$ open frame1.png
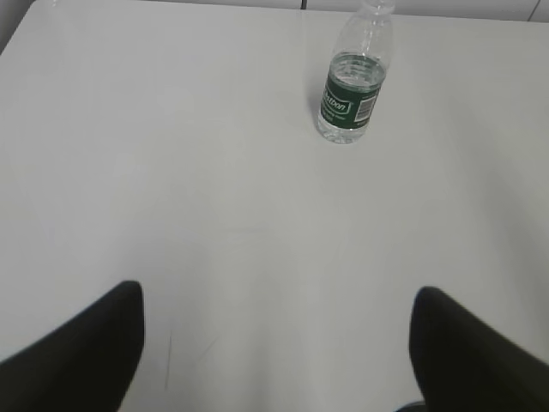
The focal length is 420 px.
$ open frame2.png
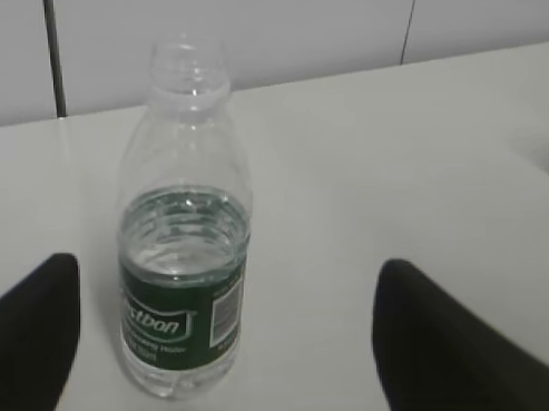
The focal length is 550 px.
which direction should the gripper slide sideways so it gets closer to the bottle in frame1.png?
Right
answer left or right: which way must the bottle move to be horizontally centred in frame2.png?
Right
